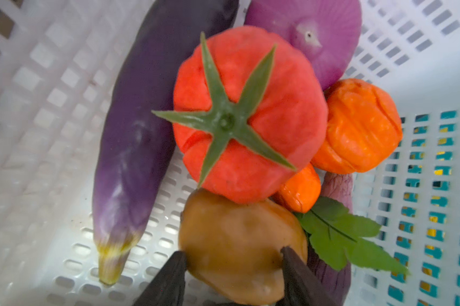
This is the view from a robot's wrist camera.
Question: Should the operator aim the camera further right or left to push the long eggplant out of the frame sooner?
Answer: right

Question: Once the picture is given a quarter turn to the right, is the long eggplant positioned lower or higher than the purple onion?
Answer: higher

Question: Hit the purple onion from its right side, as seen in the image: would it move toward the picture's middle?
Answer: yes

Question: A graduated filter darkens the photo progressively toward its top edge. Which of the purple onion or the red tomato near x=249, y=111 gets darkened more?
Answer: the purple onion

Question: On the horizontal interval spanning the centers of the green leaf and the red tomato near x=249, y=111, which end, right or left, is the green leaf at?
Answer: right

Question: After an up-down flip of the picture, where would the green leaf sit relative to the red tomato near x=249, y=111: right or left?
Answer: right

